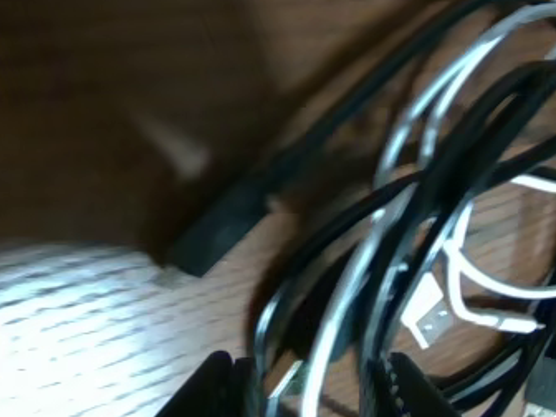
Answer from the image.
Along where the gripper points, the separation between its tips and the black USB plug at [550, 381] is 7.4 centimeters.
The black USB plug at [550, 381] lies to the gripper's right.
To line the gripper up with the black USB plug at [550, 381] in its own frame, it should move 8.8 centimeters right and 7.4 centimeters down.
